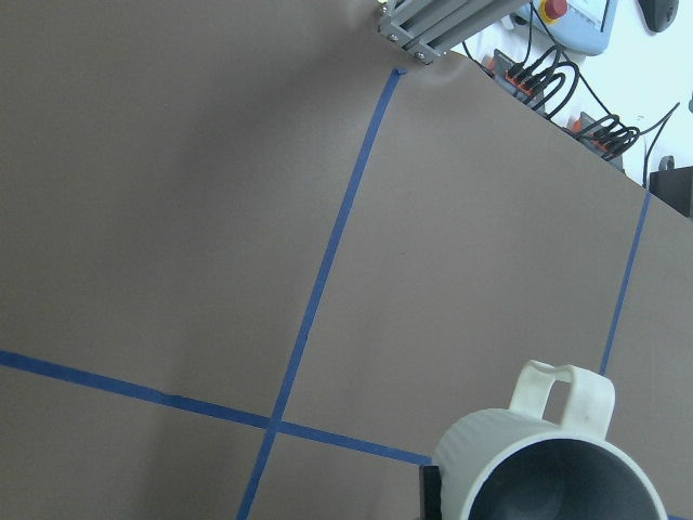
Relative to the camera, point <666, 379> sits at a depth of 68 centimeters.
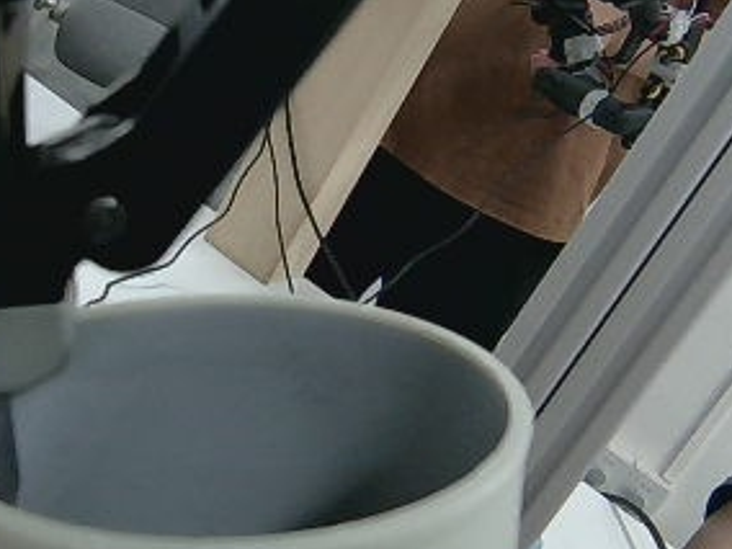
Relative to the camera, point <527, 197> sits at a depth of 161 centimeters.
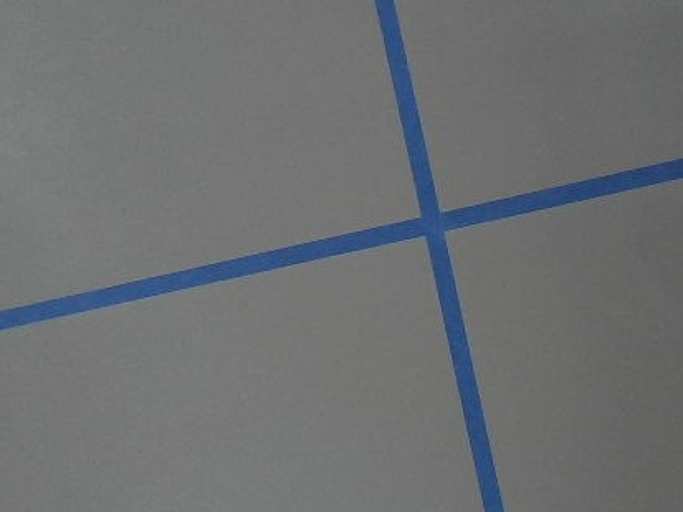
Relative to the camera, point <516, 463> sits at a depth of 39 centimeters.
